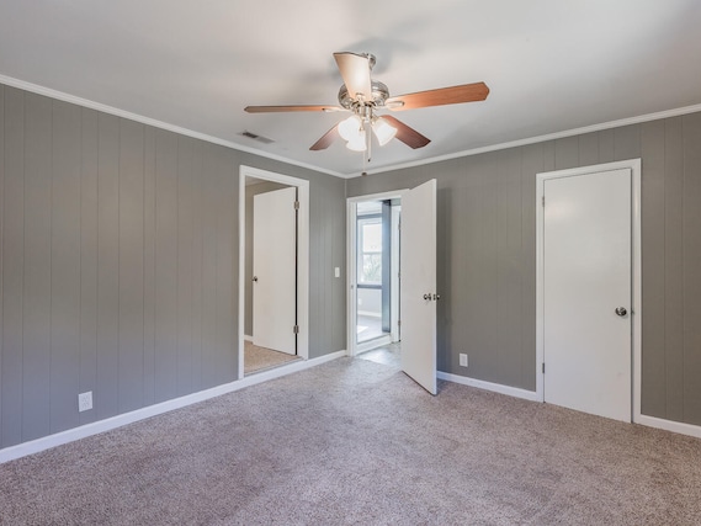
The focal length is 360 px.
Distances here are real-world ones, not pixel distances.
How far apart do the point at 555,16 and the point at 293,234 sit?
10.9ft

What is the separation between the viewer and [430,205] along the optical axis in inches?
144

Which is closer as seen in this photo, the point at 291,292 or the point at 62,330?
the point at 62,330

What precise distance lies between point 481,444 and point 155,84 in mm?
3353

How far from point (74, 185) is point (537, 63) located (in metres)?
3.18

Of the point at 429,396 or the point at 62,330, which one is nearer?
the point at 62,330

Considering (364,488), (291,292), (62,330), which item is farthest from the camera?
(291,292)

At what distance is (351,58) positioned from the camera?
1.56 meters

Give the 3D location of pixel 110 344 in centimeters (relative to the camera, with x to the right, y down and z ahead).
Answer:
(-186, 63, 275)

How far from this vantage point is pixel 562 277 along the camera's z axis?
3.32 meters

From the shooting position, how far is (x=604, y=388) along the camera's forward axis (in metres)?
3.13

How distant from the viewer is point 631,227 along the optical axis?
3.02 m

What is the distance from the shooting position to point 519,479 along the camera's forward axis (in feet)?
7.31

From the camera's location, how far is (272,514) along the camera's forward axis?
1877 millimetres

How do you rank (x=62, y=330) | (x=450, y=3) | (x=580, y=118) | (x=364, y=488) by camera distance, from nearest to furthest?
1. (x=450, y=3)
2. (x=364, y=488)
3. (x=62, y=330)
4. (x=580, y=118)

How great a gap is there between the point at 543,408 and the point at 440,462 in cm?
144

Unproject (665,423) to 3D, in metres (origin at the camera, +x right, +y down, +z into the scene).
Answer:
(2.42, 1.23, 2.89)

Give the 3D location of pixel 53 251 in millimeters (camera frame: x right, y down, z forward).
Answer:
(-2076, -78, 2475)

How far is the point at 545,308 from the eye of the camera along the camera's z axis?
134 inches

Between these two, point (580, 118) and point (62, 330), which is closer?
point (62, 330)

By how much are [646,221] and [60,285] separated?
4443mm

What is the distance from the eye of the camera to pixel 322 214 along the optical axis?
15.1 feet

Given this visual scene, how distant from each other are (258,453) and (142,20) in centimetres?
261
